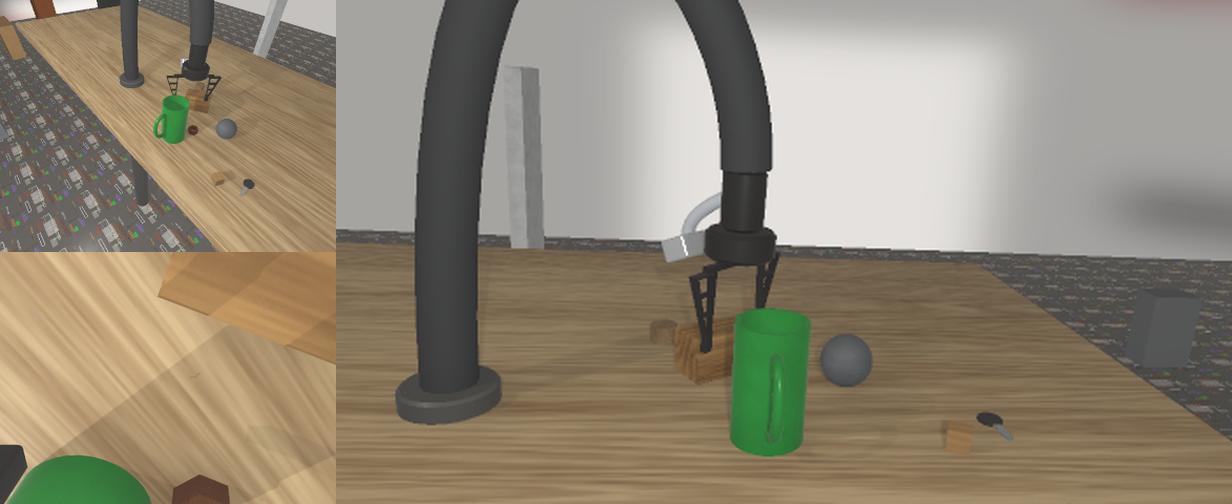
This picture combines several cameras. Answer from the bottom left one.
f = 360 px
From this vantage point, how far off is the block at (327,297) (centimeters)? A rough figure will do. Return JSON.
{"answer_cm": 8}
From where this photo was taken, how far away is the nut at (201,496) (centimeters)? A rough figure will do. Return JSON.
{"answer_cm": 15}
Find the depth of pixel (126,287). Report lengths in centimeters. A rough figure will do. Return JSON.
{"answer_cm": 13}
How far back from the lens is pixel (134,275) (centimeters)? A rough figure will do. Return JSON.
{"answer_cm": 13}
